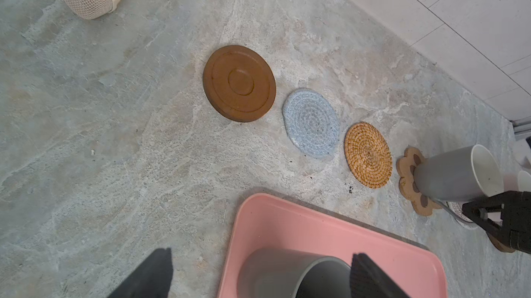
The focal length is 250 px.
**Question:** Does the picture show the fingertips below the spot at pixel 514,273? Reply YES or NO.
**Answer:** NO

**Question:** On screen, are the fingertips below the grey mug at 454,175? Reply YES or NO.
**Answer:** YES

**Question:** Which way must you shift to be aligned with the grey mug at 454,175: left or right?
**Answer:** right

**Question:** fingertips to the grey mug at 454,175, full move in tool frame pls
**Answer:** 12.0 inches to the right / 6.9 inches down / 9.9 inches forward

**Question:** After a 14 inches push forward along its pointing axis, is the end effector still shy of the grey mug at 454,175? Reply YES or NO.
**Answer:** NO

